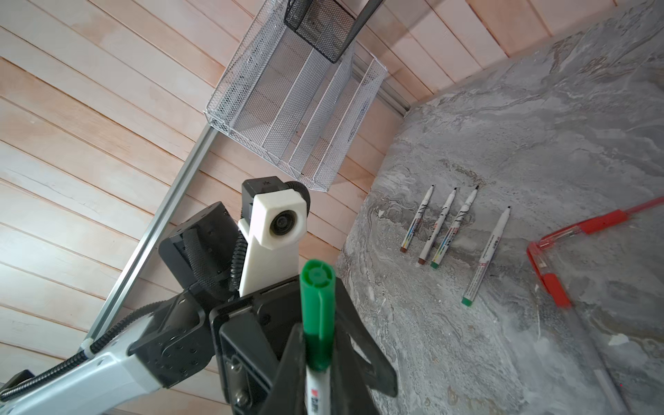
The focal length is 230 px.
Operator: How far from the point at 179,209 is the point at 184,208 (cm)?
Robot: 1.1 cm.
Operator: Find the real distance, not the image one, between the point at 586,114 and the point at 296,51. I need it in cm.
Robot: 57.8 cm.
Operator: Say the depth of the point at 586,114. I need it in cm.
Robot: 27.6 cm.
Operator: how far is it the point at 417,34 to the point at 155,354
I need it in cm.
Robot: 68.1 cm.
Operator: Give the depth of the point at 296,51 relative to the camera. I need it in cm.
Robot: 61.5 cm.
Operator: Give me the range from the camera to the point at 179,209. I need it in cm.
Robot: 57.2 cm.
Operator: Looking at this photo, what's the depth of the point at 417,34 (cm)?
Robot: 51.3 cm.
